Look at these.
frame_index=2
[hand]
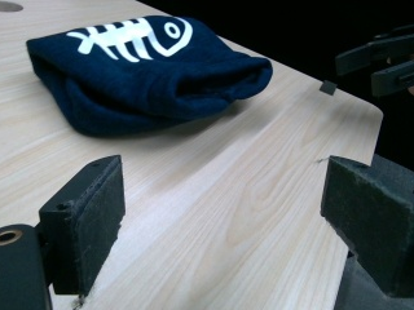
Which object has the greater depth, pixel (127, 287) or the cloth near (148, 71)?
cloth near (148, 71)
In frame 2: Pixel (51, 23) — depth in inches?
15.1
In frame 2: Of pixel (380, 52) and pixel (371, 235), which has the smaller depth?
pixel (371, 235)
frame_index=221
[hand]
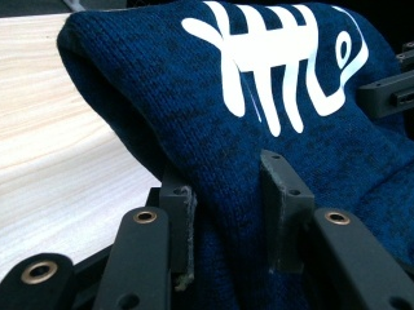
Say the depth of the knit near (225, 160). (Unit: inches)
3.3
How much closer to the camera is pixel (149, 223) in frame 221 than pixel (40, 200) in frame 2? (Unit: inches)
4.2
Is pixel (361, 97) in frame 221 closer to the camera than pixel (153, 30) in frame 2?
Yes
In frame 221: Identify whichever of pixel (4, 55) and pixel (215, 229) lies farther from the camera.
pixel (4, 55)
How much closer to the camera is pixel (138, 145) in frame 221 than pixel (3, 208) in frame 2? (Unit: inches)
2.6
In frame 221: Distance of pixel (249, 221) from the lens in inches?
3.4
